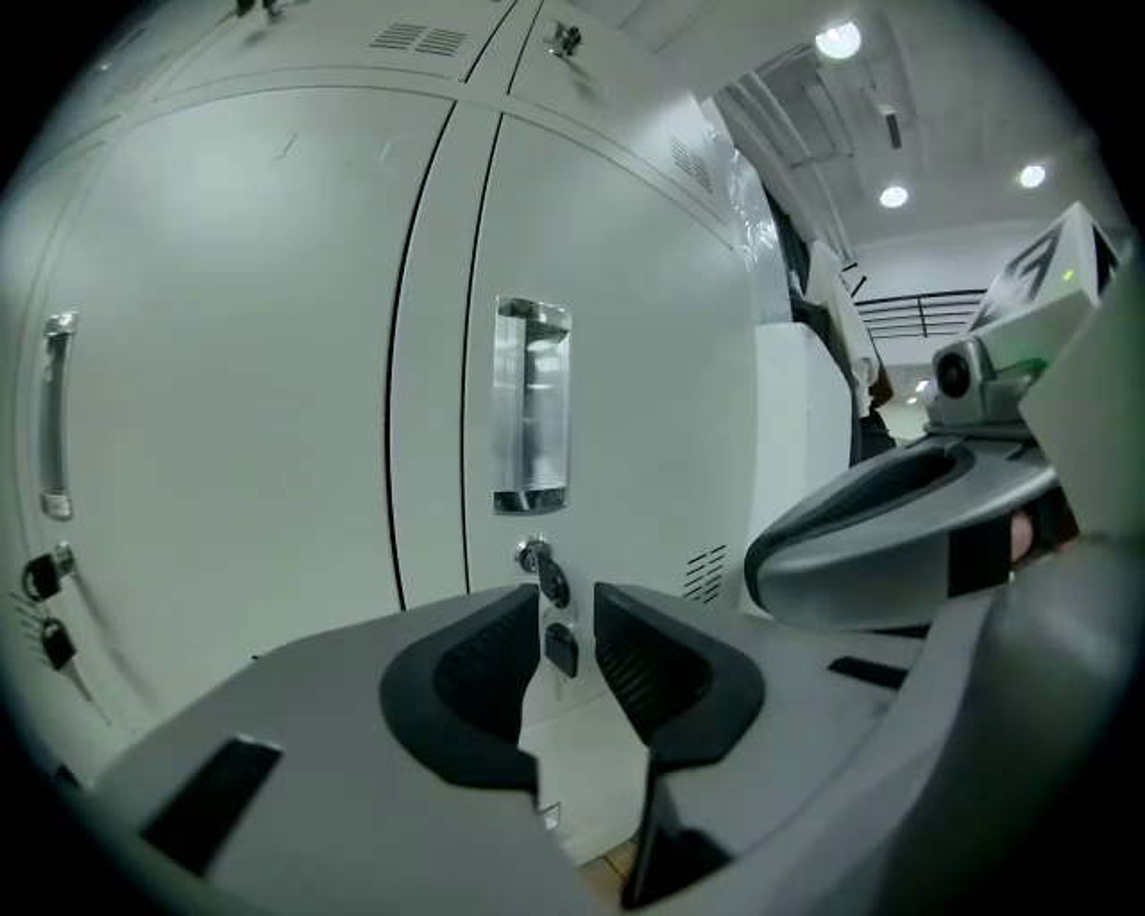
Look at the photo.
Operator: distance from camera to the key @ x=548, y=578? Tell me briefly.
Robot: That's 0.134 metres.
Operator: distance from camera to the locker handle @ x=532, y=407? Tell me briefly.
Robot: That's 0.135 metres.
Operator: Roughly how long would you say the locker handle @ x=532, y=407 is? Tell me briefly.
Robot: I make the locker handle @ x=532, y=407 about 0.111 metres.
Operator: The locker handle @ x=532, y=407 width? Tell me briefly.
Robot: About 0.041 metres across.
